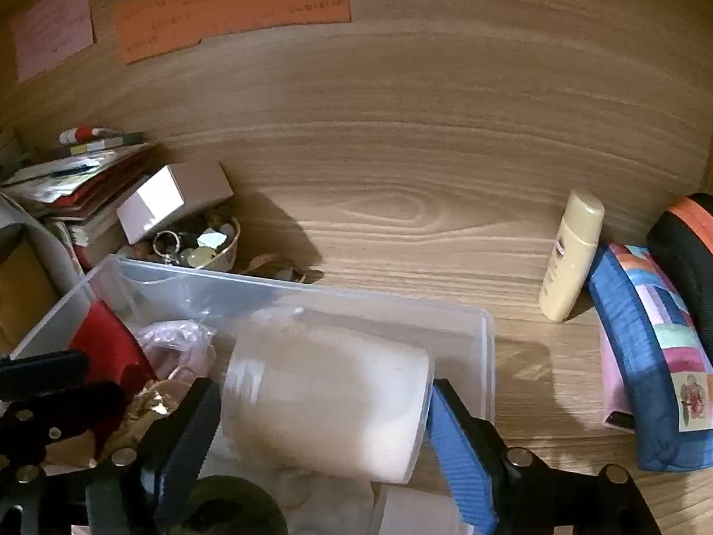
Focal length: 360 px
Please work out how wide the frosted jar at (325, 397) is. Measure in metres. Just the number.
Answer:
0.063
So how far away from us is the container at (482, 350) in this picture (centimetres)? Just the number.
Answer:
14.6
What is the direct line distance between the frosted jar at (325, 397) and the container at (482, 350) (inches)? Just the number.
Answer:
3.2
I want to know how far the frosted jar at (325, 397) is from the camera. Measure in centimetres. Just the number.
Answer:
10.4
